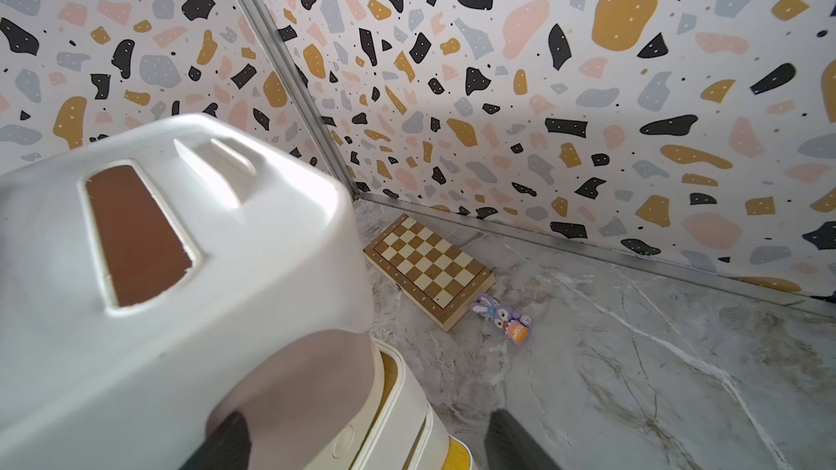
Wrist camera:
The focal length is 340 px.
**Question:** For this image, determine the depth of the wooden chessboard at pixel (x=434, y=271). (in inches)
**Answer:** 23.9

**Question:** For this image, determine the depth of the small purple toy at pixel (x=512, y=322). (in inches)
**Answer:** 19.3

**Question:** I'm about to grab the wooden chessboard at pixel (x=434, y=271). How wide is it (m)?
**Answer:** 0.121

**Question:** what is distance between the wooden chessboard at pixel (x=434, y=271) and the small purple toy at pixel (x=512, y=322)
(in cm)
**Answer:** 15.8

